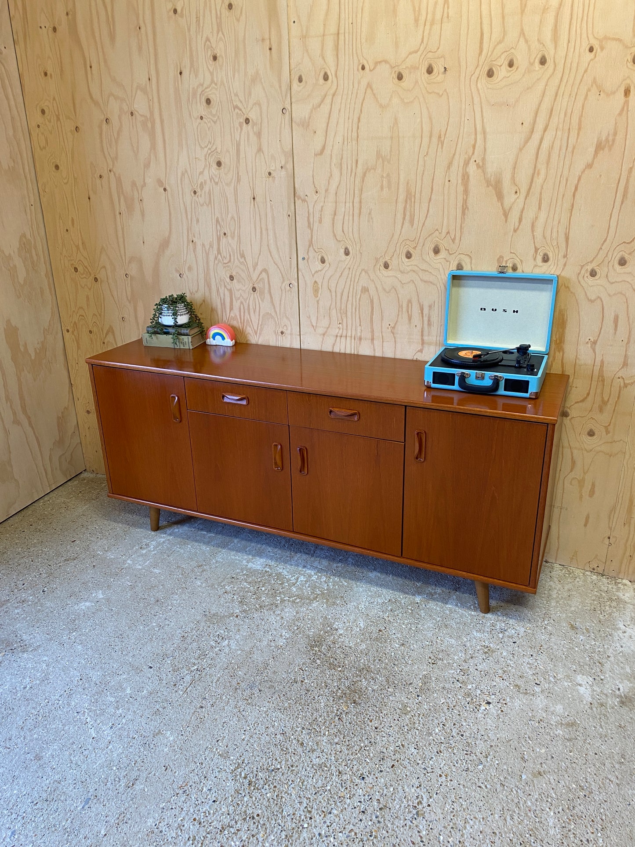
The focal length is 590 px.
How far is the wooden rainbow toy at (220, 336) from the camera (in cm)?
259.4
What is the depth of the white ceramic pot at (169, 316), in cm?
257.6
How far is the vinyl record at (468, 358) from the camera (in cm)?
201.2
